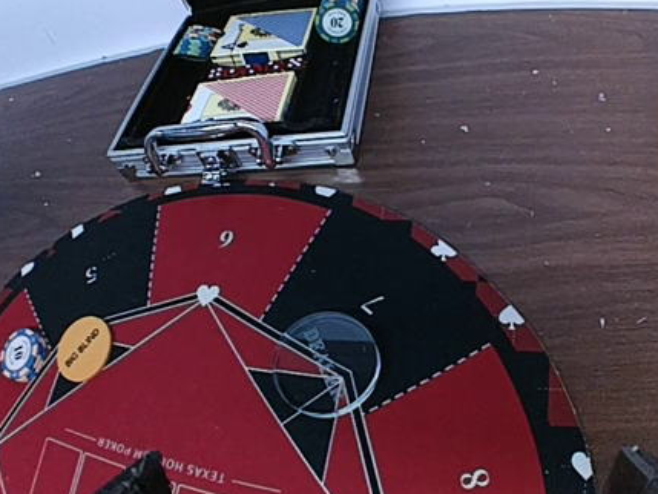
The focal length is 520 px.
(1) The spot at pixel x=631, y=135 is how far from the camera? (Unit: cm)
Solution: Roughly 32.0 centimetres.
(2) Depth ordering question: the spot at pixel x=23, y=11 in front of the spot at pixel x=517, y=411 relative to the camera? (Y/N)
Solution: N.
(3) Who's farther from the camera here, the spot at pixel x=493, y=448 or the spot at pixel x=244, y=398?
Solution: The more distant is the spot at pixel x=244, y=398.
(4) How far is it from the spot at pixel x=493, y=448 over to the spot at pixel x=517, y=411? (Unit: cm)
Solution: About 2.3 centimetres, straight-line.
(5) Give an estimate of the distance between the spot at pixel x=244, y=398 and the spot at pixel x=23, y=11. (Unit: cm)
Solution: The distance is about 57.5 centimetres.
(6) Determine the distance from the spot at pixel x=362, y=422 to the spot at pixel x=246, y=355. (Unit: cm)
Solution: My estimate is 8.2 centimetres.
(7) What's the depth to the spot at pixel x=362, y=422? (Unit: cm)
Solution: Around 26.4 centimetres.
